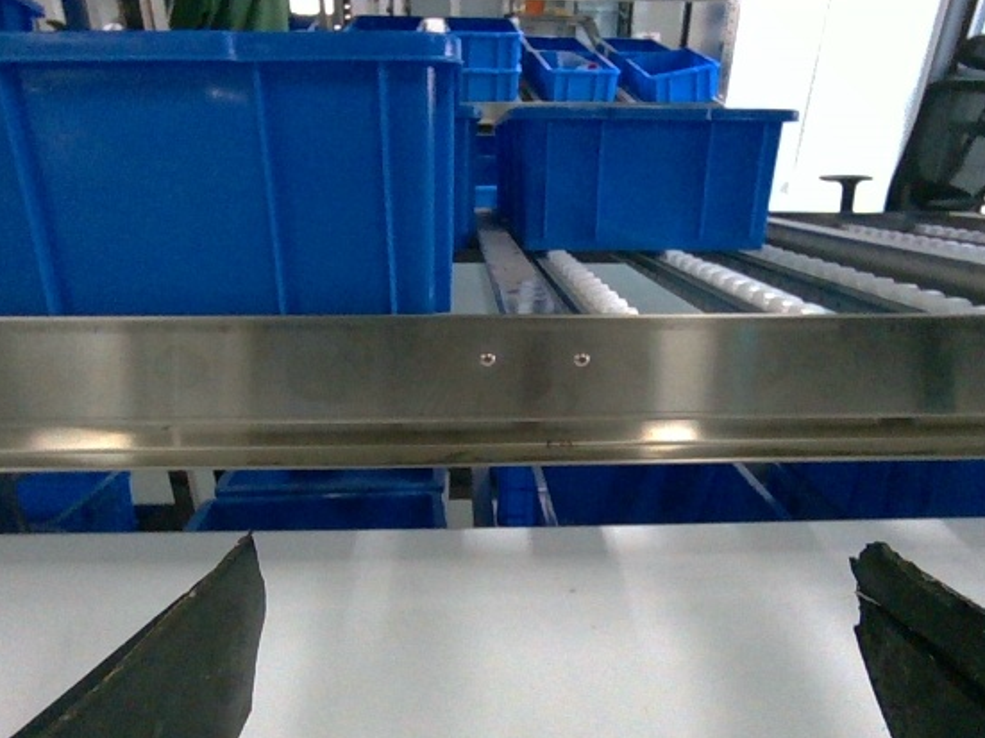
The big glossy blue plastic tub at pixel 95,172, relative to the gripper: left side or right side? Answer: left
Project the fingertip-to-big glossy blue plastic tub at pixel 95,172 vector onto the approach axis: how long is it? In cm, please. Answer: 33.6
